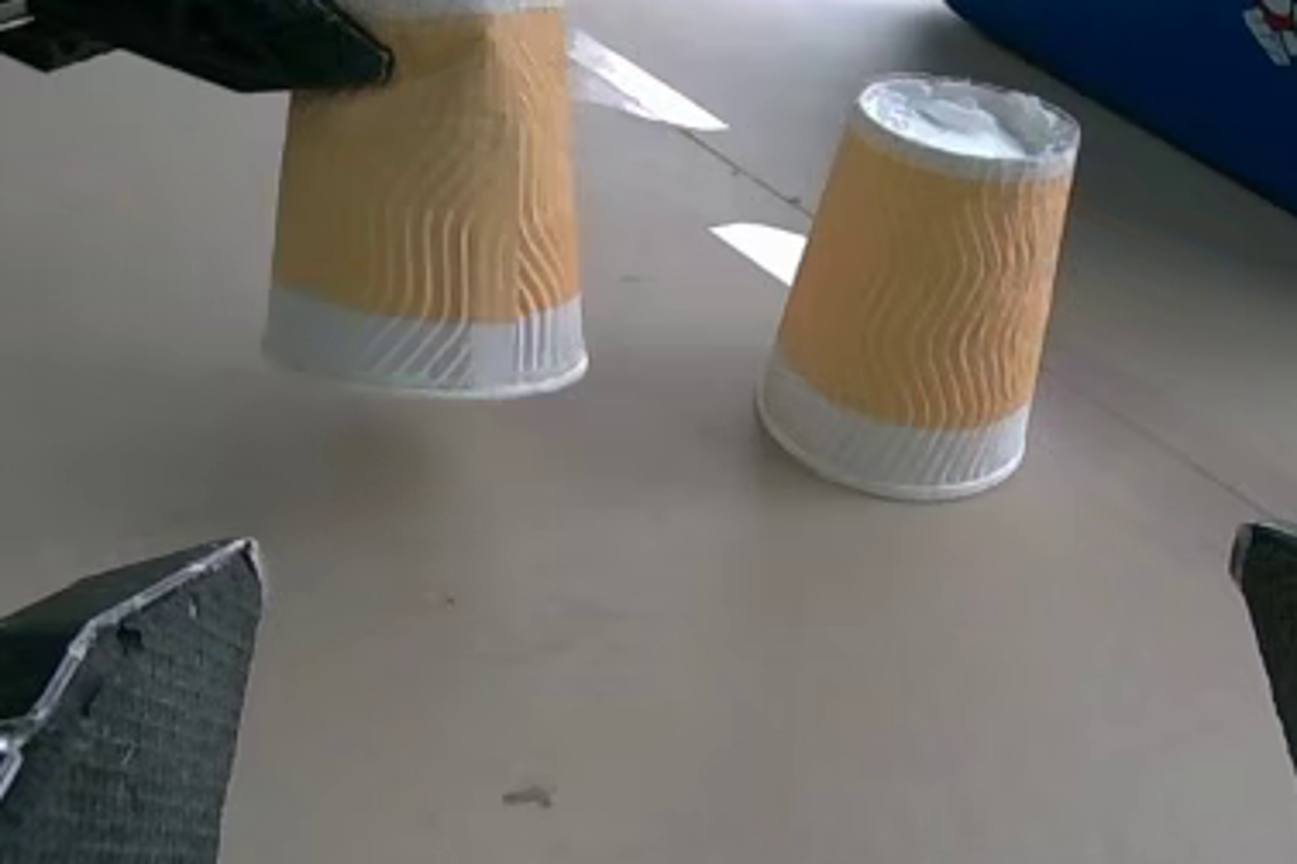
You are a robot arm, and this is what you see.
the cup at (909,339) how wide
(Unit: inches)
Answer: 2.3 inches
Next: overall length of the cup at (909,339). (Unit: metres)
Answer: 0.100 metres
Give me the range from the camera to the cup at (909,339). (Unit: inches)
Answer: 12.5 inches
